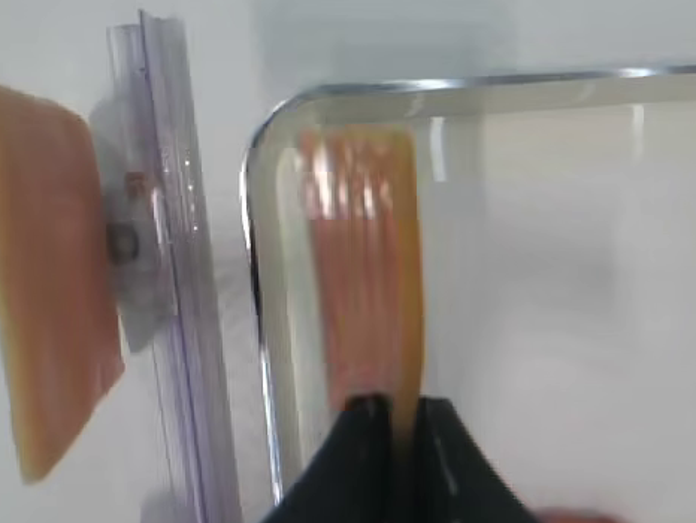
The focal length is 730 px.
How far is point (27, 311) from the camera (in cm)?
14.8
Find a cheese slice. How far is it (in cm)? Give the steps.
Pixel: (36, 208)
Endpoints: (20, 93), (70, 447)
Apparent size = √((70 - 20)² + (447 - 93)²) = 358 px
Actual size ≈ 7.8 cm
Depth = focal length · actual size / apparent size = 730 · 7.8 / 358 = 15.9 cm
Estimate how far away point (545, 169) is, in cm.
25.9
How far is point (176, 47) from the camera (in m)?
0.229
